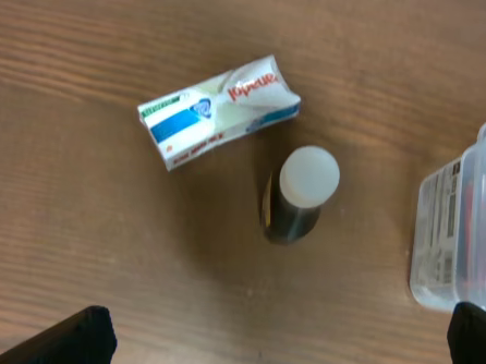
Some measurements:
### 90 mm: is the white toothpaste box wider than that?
no

